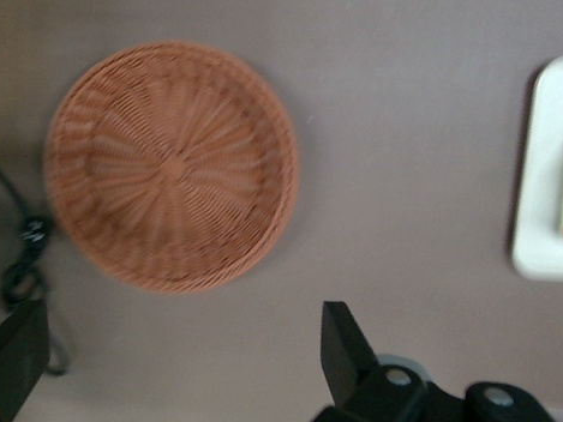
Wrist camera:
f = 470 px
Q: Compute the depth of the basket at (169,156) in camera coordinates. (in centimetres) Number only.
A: 57.1
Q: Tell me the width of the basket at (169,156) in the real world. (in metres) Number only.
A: 0.290
